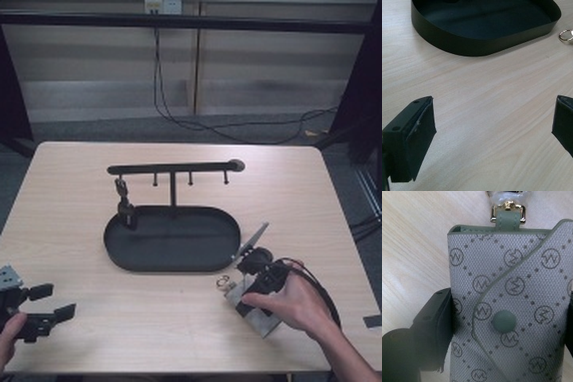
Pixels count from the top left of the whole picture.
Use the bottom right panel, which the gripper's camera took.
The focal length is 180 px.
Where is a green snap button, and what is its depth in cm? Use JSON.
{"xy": [504, 322], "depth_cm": 7.7}
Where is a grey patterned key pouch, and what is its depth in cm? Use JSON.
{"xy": [511, 273], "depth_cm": 7.4}
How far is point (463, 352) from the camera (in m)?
0.086
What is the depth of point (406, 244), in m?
0.132
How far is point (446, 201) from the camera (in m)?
0.122
